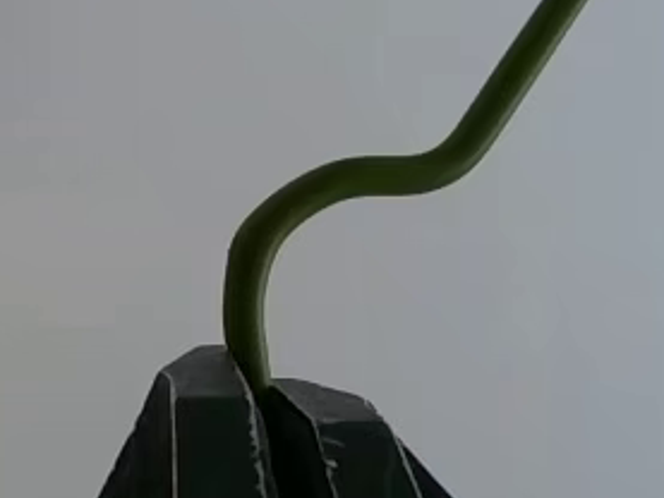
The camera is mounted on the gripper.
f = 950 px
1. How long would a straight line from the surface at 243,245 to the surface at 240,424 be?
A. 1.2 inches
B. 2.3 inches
A. 1.2 inches
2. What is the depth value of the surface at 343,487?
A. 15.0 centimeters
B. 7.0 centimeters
B. 7.0 centimeters
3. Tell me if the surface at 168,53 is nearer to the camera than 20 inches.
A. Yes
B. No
B. No
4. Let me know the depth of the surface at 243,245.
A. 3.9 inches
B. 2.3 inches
A. 3.9 inches
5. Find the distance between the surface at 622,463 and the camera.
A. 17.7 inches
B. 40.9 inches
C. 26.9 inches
C. 26.9 inches
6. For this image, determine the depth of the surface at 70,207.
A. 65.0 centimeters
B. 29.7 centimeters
A. 65.0 centimeters
